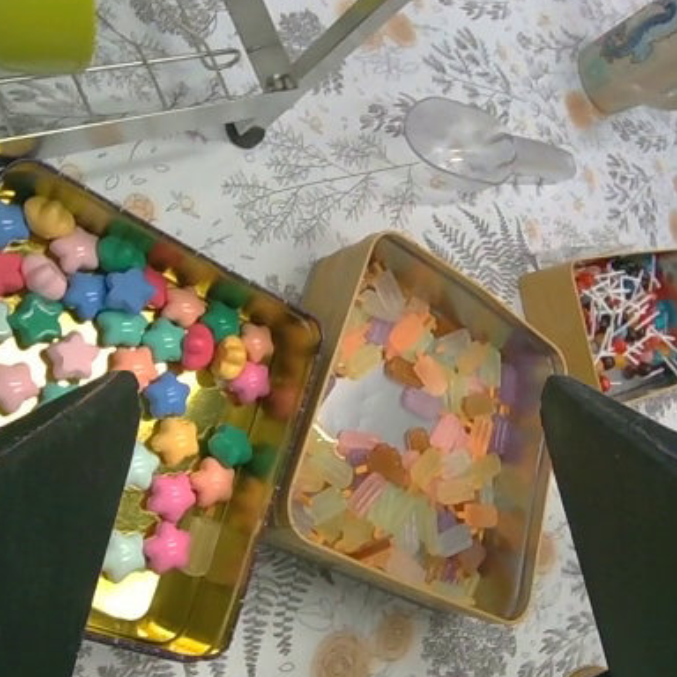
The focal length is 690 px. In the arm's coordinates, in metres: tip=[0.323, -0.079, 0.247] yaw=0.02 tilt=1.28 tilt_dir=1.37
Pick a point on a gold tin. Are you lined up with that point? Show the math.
Gold tin: at (173, 616)
Going straight down, the gripper lands at: (56, 467)
Error right in the image ≈ 0.063 m
Error up in the image ≈ -0.067 m
Image right, in the arm's axes = (cos(yaw), sin(yaw)) = (cos(0.02), sin(0.02)) = (1.000, 0.020)
Image up, in the arm's axes = (-sin(yaw), cos(yaw)) = (-0.020, 1.000)
Move = error right × image right + error up × image up = 0.063 × (1.000, 0.020) + (-0.067) × (-0.020, 1.000) = (0.064, -0.066) m
New position = tip + move = (0.323, -0.079) + (0.064, -0.066) = (0.387, -0.145) m
Length of the move = √(0.064² + (-0.066)²) = 0.092 m
Lined up (within 0.02 m)? 0.092 ≥ 0.02, so no
